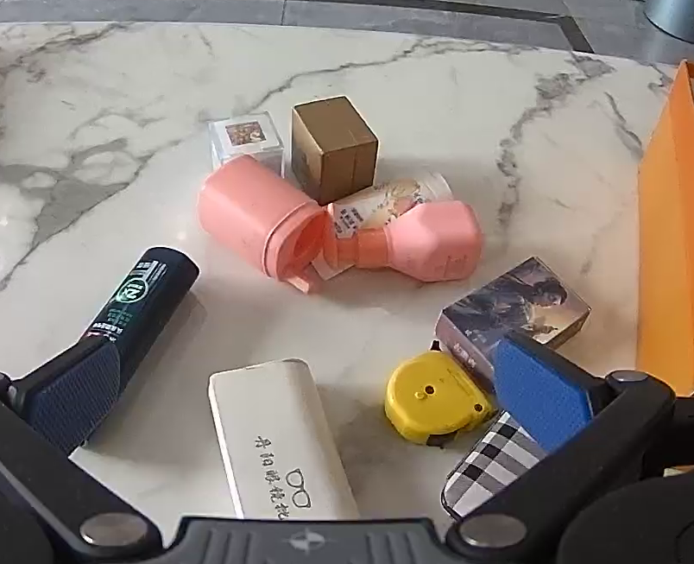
Can you tell how far the pink bottle at (416, 247) is from the camera? (in cm) Just the number. Answer: 40.6
Find the distance between the white case at (280, 441) and the camera. (in cm) Just the number. Answer: 31.9
Depth estimate for the yellow tape measure at (429, 393), please. (in cm) Just the number. Answer: 35.6
In this photo, does the gold box at (332, 148) lie less than 60 cm from the point the shot was taken from? Answer: Yes
Which has the larger distance to the camera, the pink cup at (255, 221) or the point at (522, 447)? Answer: pink cup at (255, 221)
Which is further into the scene, the dark tube at (140, 303) or the point at (358, 542)? Answer: dark tube at (140, 303)
So how far away from us is the marble bench at (97, 96) in this picture? (in cm) Just the number. Answer: 54.0
Is it the case that the point at (251, 319) is closer to the camera than the point at (211, 61)? Answer: Yes
